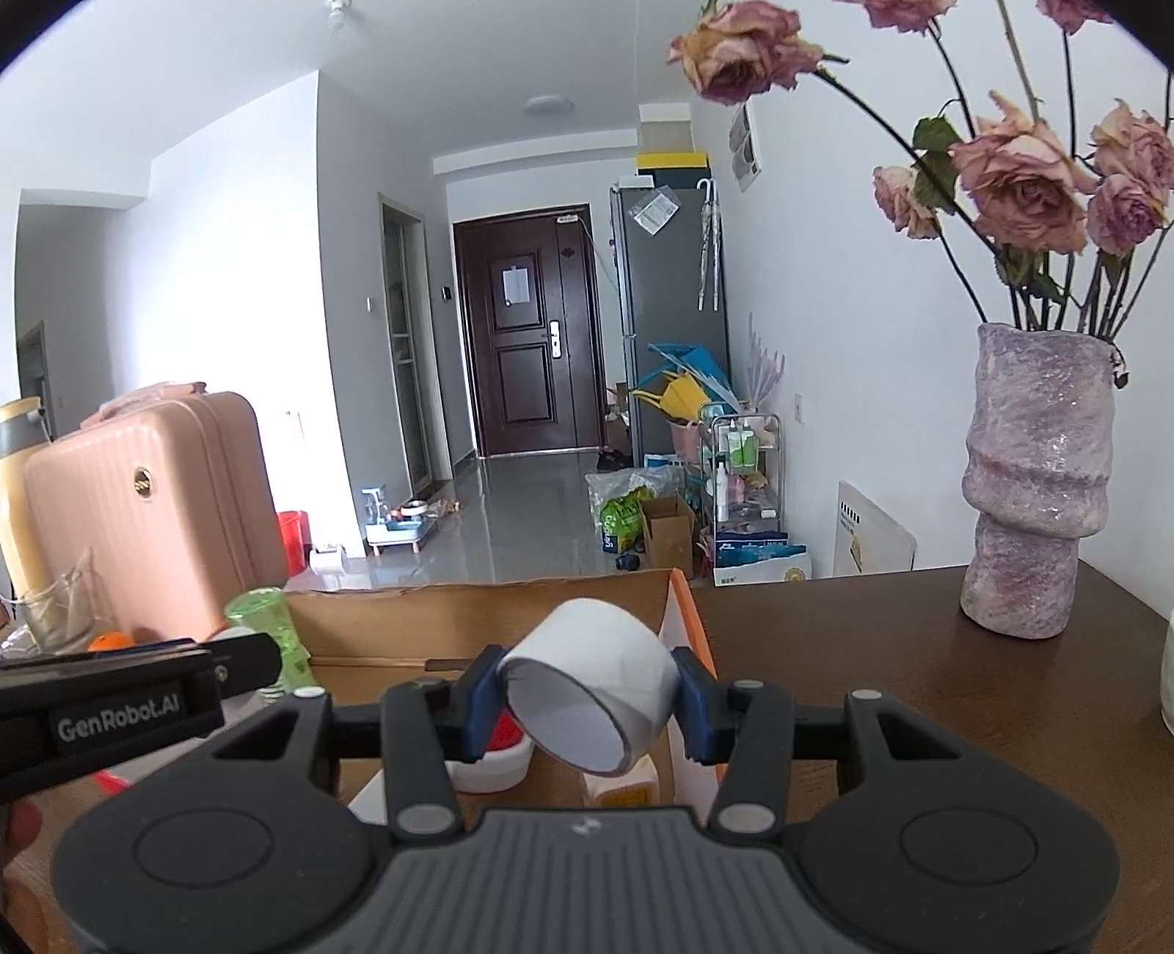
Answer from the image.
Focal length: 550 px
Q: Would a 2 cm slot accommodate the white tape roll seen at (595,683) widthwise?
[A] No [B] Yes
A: [A] No
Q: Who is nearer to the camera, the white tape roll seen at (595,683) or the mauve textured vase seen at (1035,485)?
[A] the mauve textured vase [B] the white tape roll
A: [B] the white tape roll
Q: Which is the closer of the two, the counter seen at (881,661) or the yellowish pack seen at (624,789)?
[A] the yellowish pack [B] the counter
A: [A] the yellowish pack
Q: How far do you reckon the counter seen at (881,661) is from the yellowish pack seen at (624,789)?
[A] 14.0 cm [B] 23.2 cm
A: [B] 23.2 cm
